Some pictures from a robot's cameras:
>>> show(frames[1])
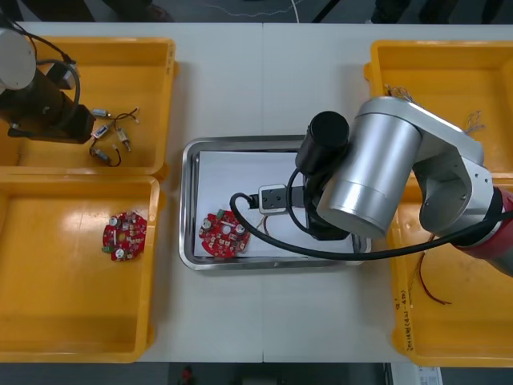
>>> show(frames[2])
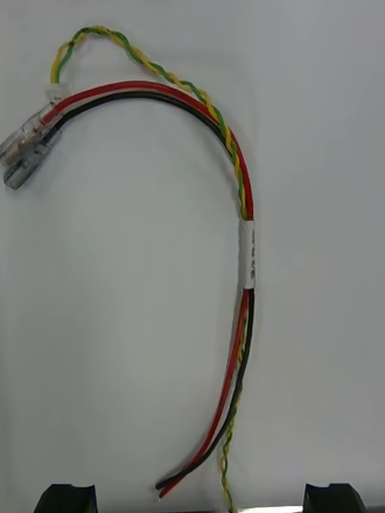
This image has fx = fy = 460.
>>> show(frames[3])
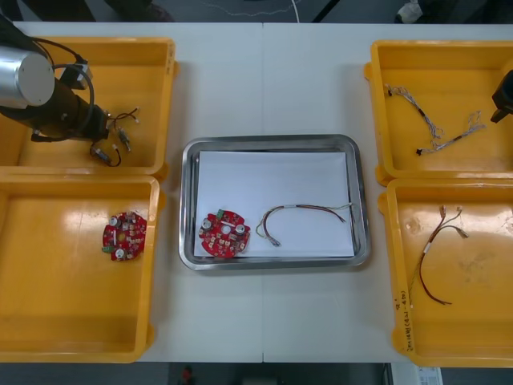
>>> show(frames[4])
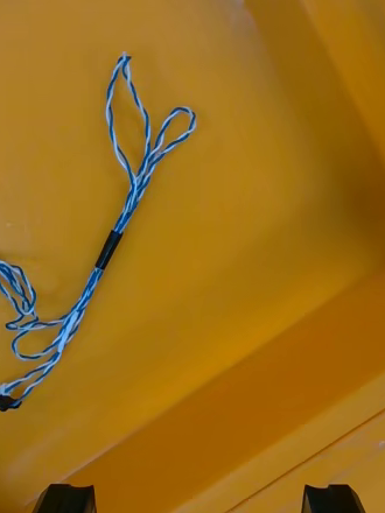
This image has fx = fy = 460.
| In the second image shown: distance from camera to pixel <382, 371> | 7 inches. |
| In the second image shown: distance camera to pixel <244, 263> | 6 inches. |
